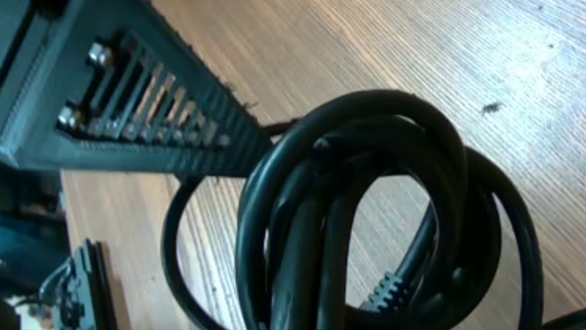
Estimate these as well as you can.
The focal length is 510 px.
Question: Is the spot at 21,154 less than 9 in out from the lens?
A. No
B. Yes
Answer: B

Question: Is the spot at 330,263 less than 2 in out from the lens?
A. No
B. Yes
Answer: A

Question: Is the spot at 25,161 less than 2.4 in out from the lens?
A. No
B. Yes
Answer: A

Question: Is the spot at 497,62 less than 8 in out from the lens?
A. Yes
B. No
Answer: B

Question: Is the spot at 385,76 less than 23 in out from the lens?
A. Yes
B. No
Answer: A

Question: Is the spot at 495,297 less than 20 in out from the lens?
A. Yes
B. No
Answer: A

